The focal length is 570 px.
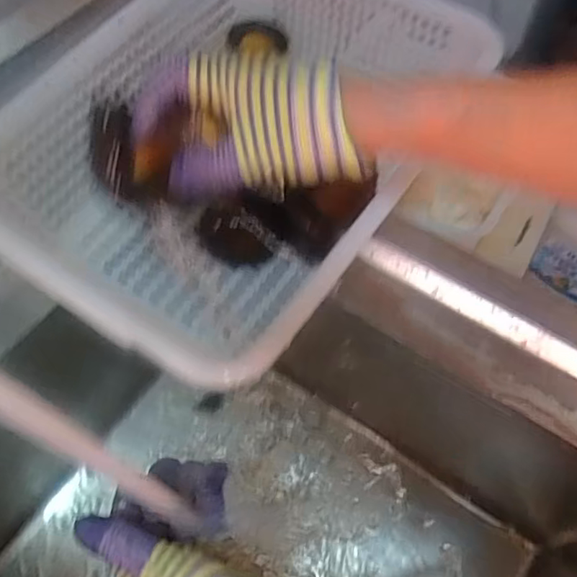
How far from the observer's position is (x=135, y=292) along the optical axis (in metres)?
0.504

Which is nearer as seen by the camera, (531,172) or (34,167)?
(531,172)

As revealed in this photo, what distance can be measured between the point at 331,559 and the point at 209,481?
0.317m

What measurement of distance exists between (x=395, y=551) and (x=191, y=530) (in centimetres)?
35.5

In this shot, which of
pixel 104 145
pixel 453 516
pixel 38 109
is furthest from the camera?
pixel 453 516

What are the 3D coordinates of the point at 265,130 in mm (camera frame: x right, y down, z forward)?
(-12, -86, 312)

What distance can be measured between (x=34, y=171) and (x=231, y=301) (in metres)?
0.194

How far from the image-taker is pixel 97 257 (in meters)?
0.518

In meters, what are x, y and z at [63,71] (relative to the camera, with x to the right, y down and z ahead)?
(-0.183, -0.177, 0.476)

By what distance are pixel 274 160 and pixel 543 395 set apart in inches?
12.16

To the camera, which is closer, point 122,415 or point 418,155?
point 418,155

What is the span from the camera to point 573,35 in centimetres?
106.8

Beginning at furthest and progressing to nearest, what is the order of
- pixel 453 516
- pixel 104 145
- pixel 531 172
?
pixel 453 516 → pixel 104 145 → pixel 531 172

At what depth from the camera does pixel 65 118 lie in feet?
1.608

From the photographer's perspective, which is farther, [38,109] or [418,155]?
[38,109]

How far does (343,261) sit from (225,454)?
401mm

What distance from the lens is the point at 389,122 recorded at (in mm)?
319

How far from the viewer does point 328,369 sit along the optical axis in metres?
0.734

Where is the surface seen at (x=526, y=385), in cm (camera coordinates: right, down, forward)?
(20.1, 8.2, 46.7)

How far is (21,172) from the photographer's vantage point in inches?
18.70

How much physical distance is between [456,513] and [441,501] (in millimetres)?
21

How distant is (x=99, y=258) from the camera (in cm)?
51.8

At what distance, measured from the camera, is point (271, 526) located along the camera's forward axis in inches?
25.52
